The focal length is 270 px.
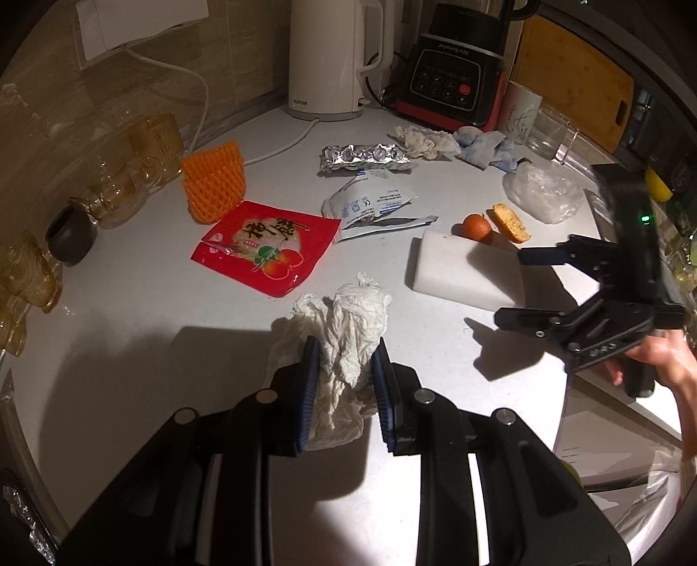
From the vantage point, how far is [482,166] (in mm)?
345

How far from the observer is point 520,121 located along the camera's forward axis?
405mm

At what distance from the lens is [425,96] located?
384 mm

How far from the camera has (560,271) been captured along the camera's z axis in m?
0.243

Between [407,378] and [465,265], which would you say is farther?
[465,265]

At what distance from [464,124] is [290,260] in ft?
1.321

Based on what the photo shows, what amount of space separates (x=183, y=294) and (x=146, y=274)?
5.9cm

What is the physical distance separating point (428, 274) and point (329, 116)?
0.361 m

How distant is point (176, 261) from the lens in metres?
0.225

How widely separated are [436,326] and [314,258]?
11.6 centimetres

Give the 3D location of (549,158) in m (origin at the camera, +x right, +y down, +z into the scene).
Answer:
(0.479, -0.293, 0.438)

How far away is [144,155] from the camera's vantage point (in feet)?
0.831

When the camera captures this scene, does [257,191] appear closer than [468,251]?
No

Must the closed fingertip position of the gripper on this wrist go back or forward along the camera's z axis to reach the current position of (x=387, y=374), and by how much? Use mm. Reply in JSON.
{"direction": "back", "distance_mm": 42}

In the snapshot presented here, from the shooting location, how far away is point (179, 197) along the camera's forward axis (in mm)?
281

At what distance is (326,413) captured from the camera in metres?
0.111

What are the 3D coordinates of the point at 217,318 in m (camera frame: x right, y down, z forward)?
(-0.099, 0.028, 0.194)

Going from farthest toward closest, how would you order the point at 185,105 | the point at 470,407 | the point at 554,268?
the point at 185,105 → the point at 554,268 → the point at 470,407

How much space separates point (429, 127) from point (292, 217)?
36.3 cm

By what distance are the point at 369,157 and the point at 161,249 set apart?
10.59 inches

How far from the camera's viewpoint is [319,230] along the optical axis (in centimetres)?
24.4

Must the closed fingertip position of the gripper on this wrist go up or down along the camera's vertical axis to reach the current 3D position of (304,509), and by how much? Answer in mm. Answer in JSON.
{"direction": "down", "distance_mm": 105}

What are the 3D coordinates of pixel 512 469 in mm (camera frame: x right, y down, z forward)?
(40, 45, 43)

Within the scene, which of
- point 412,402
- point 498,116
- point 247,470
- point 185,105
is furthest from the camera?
point 498,116

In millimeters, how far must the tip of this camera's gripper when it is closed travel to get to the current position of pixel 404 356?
71

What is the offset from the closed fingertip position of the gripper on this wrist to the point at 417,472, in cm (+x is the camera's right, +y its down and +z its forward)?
(4.7, 8.6, 0.6)

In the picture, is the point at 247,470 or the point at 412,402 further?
the point at 412,402
